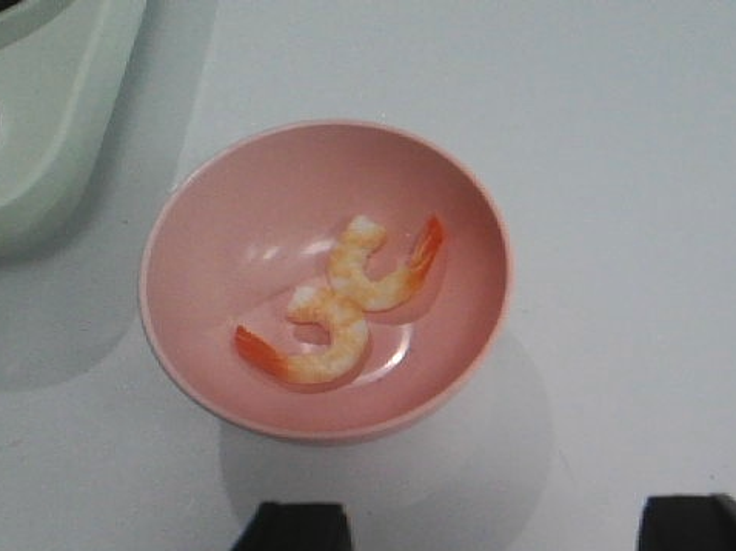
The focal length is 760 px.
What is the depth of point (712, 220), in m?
0.369
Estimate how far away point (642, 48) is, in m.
0.413
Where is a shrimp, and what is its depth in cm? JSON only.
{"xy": [364, 237], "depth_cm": 32.8}
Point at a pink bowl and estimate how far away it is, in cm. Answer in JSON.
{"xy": [247, 231], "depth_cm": 31.4}
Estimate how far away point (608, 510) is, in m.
0.307
